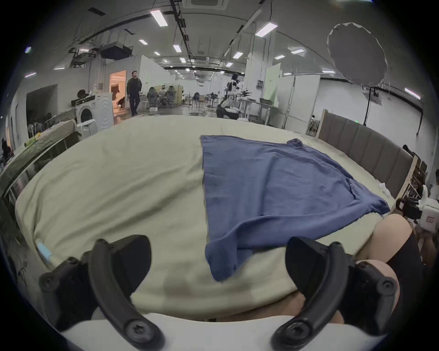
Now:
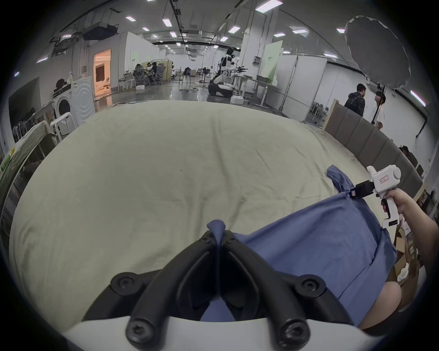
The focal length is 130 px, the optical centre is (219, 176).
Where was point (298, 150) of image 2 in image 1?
[282, 141]
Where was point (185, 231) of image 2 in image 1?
[205, 154]
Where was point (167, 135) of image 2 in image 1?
[191, 129]
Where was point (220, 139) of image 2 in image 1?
[225, 132]
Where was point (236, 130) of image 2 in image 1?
[237, 130]
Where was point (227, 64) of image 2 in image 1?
[232, 89]
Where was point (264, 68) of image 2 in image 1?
[266, 91]
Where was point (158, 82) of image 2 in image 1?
[170, 105]
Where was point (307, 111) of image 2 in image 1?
[306, 127]
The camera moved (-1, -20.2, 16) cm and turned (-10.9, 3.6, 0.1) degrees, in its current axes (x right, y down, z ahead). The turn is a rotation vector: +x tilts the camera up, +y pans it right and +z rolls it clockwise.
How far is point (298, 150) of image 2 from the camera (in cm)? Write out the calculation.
In image 1: (282, 141)
Lens distortion: too large to triangulate
Estimated depth ~ 44.0 cm
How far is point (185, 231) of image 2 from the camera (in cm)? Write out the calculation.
In image 1: (205, 154)
Lens distortion: too large to triangulate
Estimated depth ~ 16.8 cm
